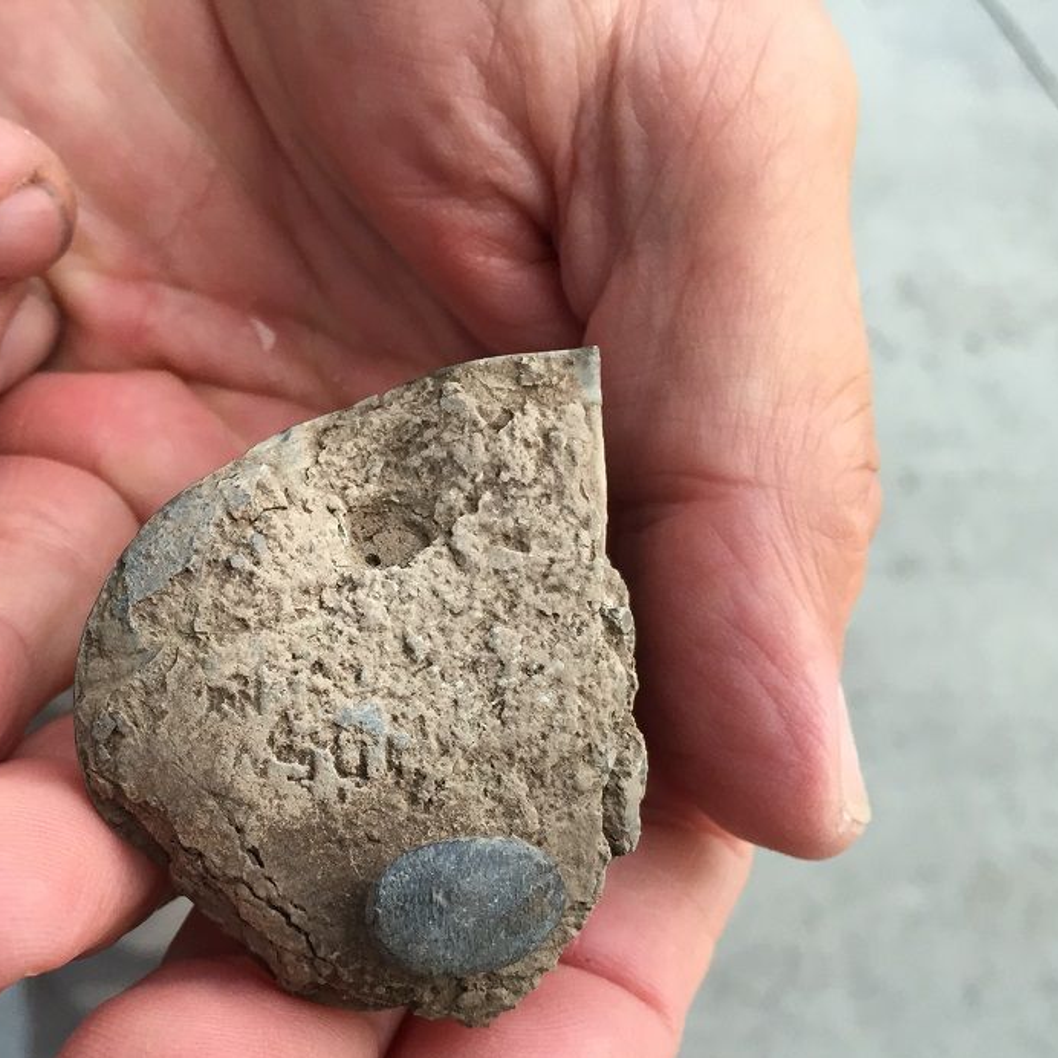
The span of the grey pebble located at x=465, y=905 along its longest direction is 1.7 cm.
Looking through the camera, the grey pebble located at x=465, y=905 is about 17.7 cm away.
